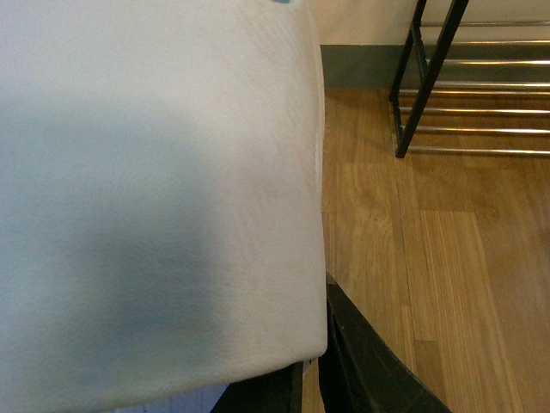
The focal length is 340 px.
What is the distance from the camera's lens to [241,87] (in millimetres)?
68

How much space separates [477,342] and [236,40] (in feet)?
1.929

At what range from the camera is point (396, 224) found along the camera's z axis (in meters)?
0.624

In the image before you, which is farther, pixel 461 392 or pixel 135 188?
pixel 461 392

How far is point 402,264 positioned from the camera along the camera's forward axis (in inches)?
22.98

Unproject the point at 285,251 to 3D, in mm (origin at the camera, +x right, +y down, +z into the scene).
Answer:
(2, 8, 68)

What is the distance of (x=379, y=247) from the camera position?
60.4cm

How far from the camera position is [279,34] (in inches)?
2.92

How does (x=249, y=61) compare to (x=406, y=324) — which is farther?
(x=406, y=324)

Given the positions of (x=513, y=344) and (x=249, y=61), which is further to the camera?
(x=513, y=344)

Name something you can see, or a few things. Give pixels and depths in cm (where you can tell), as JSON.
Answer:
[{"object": "shoe rack", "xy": [447, 87]}, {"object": "pale blue slide slipper", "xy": [155, 189], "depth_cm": 6.1}]

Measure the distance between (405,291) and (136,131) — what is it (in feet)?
1.870

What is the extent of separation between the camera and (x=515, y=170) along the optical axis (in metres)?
0.659

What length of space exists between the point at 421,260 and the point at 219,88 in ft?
1.935

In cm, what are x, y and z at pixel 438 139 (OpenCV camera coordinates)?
(34.2, -14.9, 71.1)

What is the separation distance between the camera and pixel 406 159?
69.3 centimetres

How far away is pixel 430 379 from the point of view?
0.490 metres
